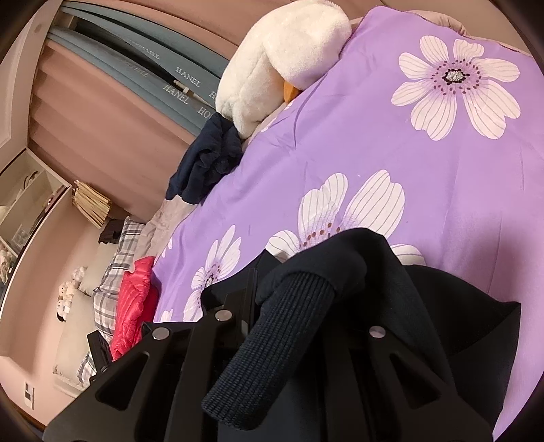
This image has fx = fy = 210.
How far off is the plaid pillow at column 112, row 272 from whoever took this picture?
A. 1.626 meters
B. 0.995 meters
B
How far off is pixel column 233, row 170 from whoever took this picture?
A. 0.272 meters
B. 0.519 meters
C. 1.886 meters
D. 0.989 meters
B
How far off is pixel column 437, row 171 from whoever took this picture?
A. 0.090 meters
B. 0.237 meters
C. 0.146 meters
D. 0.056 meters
C
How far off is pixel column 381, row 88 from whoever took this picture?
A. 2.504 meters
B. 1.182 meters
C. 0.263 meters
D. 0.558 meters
C
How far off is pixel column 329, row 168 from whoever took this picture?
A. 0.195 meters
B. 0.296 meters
B
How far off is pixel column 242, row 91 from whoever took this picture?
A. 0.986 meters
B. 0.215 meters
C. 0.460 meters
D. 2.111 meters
C
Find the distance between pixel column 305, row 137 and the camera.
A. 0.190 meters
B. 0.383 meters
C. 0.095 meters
B
